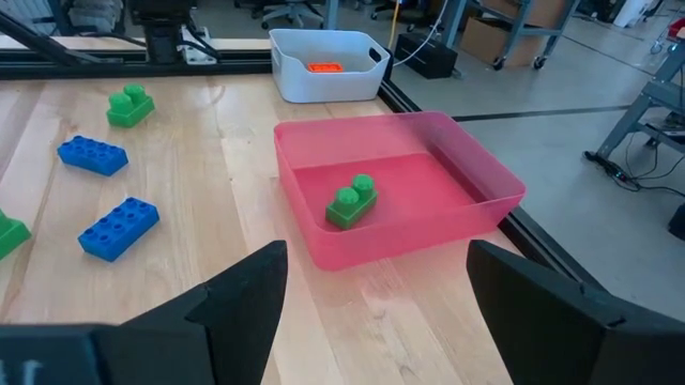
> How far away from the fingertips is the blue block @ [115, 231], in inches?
11.6in from the fingertips.
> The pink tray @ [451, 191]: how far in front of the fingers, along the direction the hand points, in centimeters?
Roughly 33.2cm.
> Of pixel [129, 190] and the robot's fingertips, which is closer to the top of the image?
Pixel [129, 190] is nearer the top of the image than the robot's fingertips.
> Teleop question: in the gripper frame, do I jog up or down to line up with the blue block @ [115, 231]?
The gripper should go down.
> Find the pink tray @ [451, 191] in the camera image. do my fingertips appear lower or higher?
The fingertips are lower in the camera image.
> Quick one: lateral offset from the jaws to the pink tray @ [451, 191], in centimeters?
13.0cm right or so.
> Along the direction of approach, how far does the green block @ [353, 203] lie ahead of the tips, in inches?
About 9.6in, forward only.
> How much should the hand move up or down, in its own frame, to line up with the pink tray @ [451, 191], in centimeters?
It's 10.1cm down.
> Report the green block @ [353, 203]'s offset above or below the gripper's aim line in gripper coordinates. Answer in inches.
You'd move 3.2in down.
